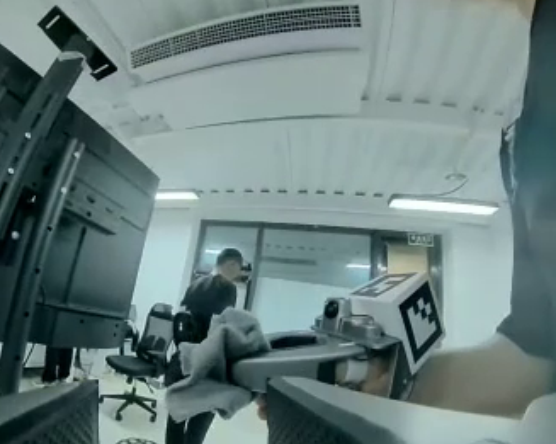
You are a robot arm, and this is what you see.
What is the distance between the camera and the spot at <271, 361>, in feet? Return JSON.
=> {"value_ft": 0.6}
Give me the range from the camera to the spot at <189, 162>. [feet] Return JSON.
=> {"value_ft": 10.3}
Which is the far one, the spot at <269, 301> or the spot at <252, 108>? Return JSON.
=> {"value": "spot at <269, 301>"}
Find the depth of the spot at <41, 351>. [feet] Return JSON.
=> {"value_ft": 5.6}
